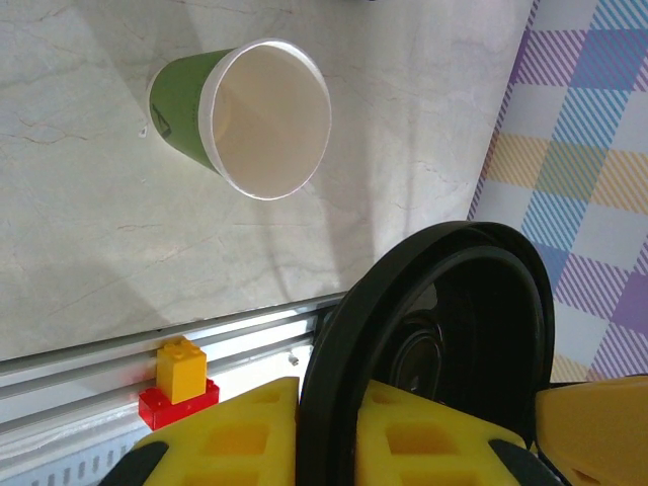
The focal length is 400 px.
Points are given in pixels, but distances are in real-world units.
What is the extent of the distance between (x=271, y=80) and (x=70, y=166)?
0.142 metres

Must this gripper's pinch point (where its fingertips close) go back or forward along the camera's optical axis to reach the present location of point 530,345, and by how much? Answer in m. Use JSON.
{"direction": "forward", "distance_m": 0.027}

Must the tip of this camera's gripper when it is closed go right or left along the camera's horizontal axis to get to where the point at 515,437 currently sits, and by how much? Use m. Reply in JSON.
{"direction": "right", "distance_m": 0.031}

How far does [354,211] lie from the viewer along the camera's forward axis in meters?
0.482

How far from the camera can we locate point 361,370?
0.072 metres

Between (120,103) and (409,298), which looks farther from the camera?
(120,103)

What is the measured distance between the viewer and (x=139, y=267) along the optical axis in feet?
1.023

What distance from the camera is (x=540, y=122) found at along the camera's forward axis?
690mm

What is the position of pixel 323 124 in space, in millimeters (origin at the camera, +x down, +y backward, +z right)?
(-77, -254, 3)

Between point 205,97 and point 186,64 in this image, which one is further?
point 186,64

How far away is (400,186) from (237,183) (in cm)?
35.4

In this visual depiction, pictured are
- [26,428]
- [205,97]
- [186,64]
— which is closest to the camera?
[205,97]

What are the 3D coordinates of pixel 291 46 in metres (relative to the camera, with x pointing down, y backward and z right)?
(-0.108, -0.215, -0.015)

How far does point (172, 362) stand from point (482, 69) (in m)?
0.574

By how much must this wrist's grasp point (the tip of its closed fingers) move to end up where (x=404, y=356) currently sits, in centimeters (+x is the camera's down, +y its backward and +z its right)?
(-0.5, -1.3, 2.2)

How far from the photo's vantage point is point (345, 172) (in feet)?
1.468

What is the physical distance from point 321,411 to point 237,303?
1.114 ft

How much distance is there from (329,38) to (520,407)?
34.9 centimetres

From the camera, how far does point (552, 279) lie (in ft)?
2.273

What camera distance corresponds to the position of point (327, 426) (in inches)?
2.72

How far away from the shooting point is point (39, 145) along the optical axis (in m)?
0.240

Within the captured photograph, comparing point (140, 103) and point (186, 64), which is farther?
point (140, 103)

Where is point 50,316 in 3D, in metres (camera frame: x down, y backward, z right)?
(0.051, -0.277, -0.189)

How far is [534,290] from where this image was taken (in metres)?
0.113

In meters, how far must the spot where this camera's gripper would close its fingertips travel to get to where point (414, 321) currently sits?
0.033

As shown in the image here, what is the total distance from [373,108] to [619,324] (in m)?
0.540

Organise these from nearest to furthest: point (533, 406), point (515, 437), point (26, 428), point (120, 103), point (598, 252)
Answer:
point (515, 437) < point (533, 406) < point (120, 103) < point (26, 428) < point (598, 252)
